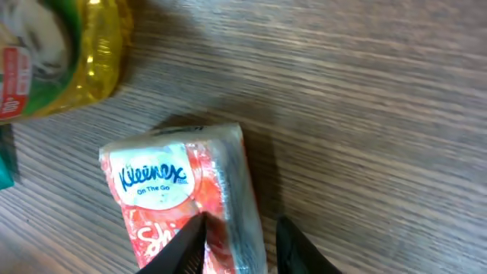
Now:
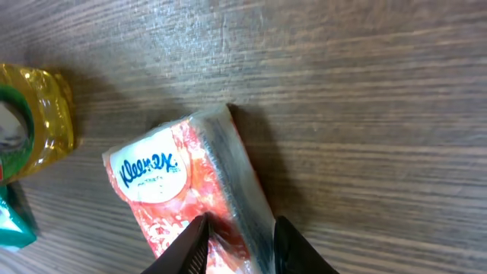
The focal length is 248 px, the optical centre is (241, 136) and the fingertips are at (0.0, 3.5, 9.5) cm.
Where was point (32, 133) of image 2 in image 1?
[75, 64]
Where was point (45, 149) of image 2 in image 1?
[77, 90]
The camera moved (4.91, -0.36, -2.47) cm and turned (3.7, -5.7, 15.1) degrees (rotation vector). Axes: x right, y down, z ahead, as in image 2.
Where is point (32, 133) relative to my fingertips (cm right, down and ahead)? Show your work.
Match in image 1: (75, 64)
Lens distortion: small
With the camera's turn undone = (75, 64) rotated by (-3.7, 5.7, -15.1) degrees = (100, 124)
Shift in x = 100 - 32 = 68 px
Pixels from centre = 100 - 241 = -141 px
Depth = (focal length * move right - pixels from centre * move ahead) / shift = (248 * 4.91 - (-141) * (-2.47)) / 68 = (1217.68 - 348.27) / 68 = 869.41 / 68 = 12.8 cm
Right of the camera = (x - centre x) * depth / focal length = (32 - 241) * 12.8 / 248 = -10.8 cm
Down from the camera = (y - centre y) * depth / focal length = (133 - 136) * 12.8 / 248 = -0.2 cm
From the fingertips = (right, down, depth) - fingertips = (-10.8, -0.2, 12.8) - (0.0, 3.5, 9.5) = (-10.8, -3.7, 3.3) cm
Would closing now pinch that exact spot? no
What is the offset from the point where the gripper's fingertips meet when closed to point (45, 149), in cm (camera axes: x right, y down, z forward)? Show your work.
Match in image 1: (77, 90)
Lens distortion: small
With the camera's turn undone = (77, 90) rotated by (-3.7, 5.7, -15.1) degrees = (107, 147)
Shift in x = 107 - 45 = 62 px
Pixels from centre = 107 - 241 = -134 px
Depth = (focal length * move right - pixels from centre * move ahead) / shift = (248 * 4.91 - (-134) * (-2.47)) / 62 = (1217.68 - 330.98) / 62 = 886.7 / 62 = 14.3 cm
Right of the camera ≈ -11.5 cm
Down from the camera ≈ 0.8 cm
From the fingertips = (right, down, depth) - fingertips = (-11.5, 0.8, 14.3) - (0.0, 3.5, 9.5) = (-11.5, -2.7, 4.8) cm
Would closing now pinch that exact spot? no
